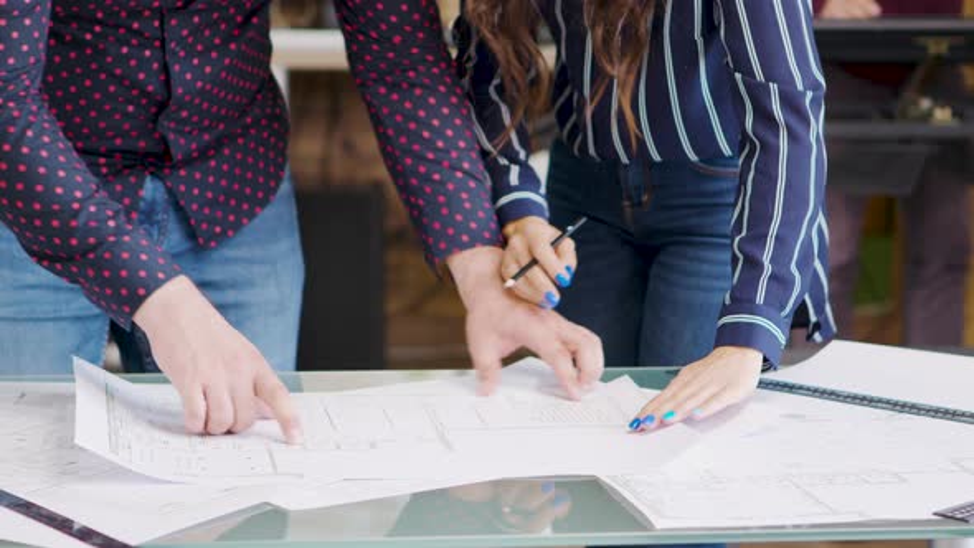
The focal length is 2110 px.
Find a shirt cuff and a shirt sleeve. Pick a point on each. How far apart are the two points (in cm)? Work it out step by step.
Shirt cuff: at (753, 329), depth ~ 270.9 cm
Shirt sleeve: at (492, 127), depth ~ 310.0 cm
Offset across the image ~ 43.9 cm
Depth offset = 310.0 - 270.9 = 39.1 cm
Distance = sqrt(offset across the image**2 + depth offset**2) = sqrt(43.9**2 + 39.1**2) = 58.8 cm
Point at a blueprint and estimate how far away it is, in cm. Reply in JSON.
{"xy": [377, 433], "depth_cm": 256.8}
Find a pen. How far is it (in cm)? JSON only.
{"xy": [553, 245], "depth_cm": 287.4}
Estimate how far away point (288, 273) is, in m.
3.148
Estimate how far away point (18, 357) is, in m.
2.957
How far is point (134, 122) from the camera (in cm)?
297.5
